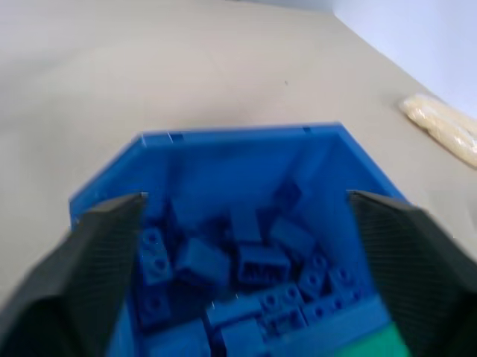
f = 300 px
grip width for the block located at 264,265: 0.9 inches
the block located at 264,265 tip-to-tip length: 1.4 inches
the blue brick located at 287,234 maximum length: 1.3 inches
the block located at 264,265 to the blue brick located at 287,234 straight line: 1.3 inches
